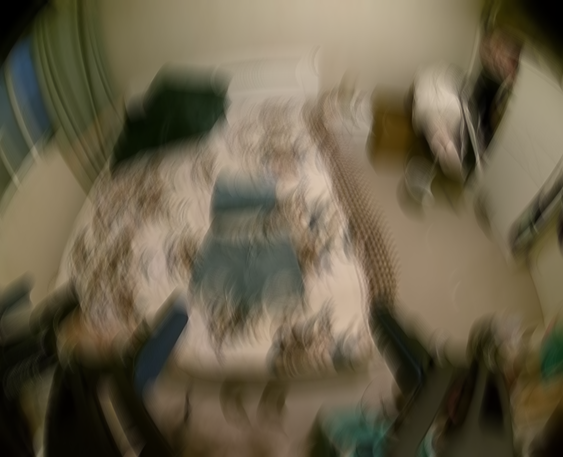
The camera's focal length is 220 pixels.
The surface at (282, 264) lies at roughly 80.9 cm from the camera.
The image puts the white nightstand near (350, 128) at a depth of 167.3 cm.
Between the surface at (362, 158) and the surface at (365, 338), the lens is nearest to the surface at (365, 338).
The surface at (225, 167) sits 116.7 cm from the camera.
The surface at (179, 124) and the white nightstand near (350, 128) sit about 140.7 cm from each other.
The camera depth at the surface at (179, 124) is 121.8 cm.
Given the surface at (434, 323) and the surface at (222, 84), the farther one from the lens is the surface at (222, 84).
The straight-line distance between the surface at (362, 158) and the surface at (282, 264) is 172.6 cm.
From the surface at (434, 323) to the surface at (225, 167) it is 167.5 cm.
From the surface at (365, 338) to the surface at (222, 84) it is 195.5 cm.
